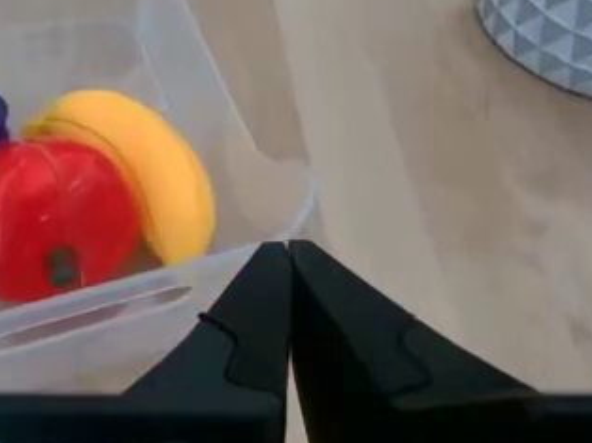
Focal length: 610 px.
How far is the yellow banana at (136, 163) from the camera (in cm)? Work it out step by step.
Physical size ≈ 8.1 cm
Edge pixels: (65, 94), (211, 236)
Size in pixels = √((211 - 65)² + (236 - 94)²) = 204 px
Distance from the camera = focal length · physical size / size in pixels = 610 · 8.1 / 204 = 24.2 cm
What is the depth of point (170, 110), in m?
0.289
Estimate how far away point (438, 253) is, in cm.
26.1
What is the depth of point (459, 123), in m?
0.308
